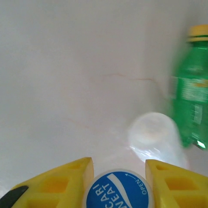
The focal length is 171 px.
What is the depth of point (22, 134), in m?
0.160
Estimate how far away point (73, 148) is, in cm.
19.0
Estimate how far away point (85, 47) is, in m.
0.173
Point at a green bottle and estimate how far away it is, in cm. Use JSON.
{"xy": [196, 99], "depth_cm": 21.1}
